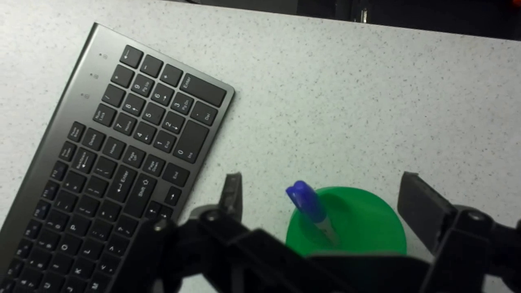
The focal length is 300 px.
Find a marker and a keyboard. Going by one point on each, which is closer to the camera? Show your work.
Marker: pixel (308, 203), depth ~ 16.5 cm
Keyboard: pixel (116, 160), depth ~ 26.9 cm
Compare the depths: 16.5 < 26.9
Answer: marker
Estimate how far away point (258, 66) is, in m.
0.277
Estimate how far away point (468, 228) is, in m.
0.106
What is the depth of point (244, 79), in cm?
27.8
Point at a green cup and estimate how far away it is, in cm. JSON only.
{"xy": [368, 219], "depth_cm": 19.6}
